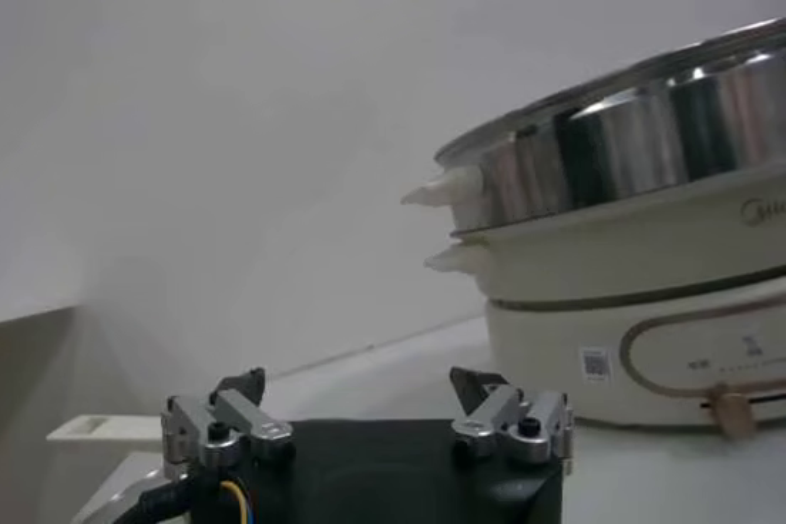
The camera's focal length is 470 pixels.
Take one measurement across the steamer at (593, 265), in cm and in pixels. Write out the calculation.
True size: about 22.0 cm
Opposite edges: (593, 80), (593, 419)
Size in the image = 419 - 80 = 339 px
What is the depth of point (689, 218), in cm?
26.5
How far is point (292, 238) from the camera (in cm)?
72.2
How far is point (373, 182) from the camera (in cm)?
72.4
